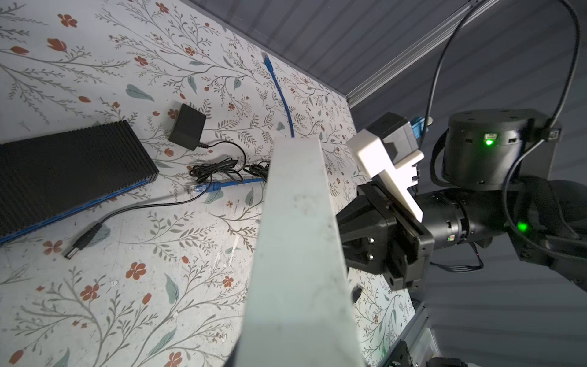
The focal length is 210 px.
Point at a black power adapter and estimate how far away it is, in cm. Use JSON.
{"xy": [187, 130], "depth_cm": 28.1}
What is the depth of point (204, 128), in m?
0.329
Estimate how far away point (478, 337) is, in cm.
56.8
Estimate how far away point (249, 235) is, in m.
0.321
